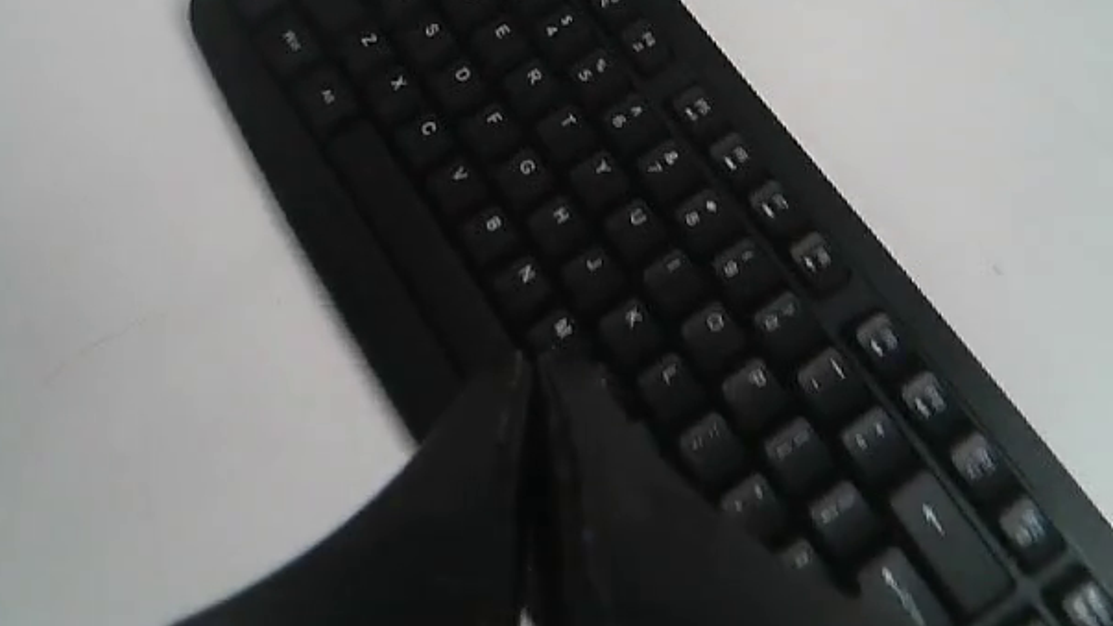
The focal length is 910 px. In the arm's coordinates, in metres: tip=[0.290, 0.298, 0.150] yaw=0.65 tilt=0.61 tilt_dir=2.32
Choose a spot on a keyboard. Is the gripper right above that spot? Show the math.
Keyboard: at (508, 144)
Spot straight below the gripper: (547, 454)
Error right in the image ~ -0.014 m
Error up in the image ~ 0.094 m
Image right, in the arm's axes = (cos(yaw), sin(yaw)) = (cos(0.65), sin(0.65)) = (0.796, 0.605)
Image up, in the arm's axes = (-sin(yaw), cos(yaw)) = (-0.605, 0.796)
Move = error right * image right + error up * image up = -0.014 * (0.796, 0.605) + 0.094 * (-0.605, 0.796) = (-0.068, 0.066) m
Target = tip + move = (0.290, 0.298) + (-0.068, 0.066) = (0.222, 0.364) m
Distance to move = sqrt((-0.068)**2 + 0.066**2) = 0.095 m
Lined up (within 0.02 m)? 0.095 >= 0.02, so no
